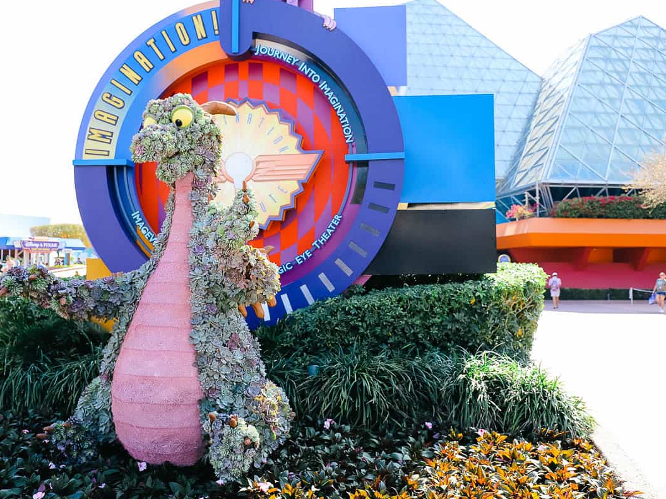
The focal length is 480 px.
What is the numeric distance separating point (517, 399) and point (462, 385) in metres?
0.44

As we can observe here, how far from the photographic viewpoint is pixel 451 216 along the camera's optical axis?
217 inches

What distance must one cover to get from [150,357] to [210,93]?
371cm

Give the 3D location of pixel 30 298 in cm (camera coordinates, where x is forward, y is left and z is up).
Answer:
(306, 196, -31)

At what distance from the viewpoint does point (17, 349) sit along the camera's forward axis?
4499 millimetres

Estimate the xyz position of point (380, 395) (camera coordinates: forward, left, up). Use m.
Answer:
(3.96, -0.39, -1.19)

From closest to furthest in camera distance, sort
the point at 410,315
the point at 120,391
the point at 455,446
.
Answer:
the point at 120,391 → the point at 455,446 → the point at 410,315

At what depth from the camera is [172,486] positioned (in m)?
2.82

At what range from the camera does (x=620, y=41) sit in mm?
29781

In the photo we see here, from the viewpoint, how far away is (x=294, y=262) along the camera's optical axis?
5.27 meters

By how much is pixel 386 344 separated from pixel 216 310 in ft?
7.29

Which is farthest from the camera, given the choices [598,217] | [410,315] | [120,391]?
[598,217]

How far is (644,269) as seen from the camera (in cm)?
2254

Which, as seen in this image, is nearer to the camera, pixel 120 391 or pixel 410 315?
pixel 120 391

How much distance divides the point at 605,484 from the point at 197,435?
104 inches

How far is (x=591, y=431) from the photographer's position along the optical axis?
13.7 ft

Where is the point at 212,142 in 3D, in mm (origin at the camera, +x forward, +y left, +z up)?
(3223, 811, 717)

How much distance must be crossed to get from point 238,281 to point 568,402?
10.0 ft

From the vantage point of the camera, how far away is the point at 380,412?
3.97 metres

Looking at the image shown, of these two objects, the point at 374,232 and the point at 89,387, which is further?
the point at 374,232

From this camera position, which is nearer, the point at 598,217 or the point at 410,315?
the point at 410,315

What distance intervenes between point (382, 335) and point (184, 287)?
2.35 metres

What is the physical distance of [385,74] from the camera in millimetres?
5907
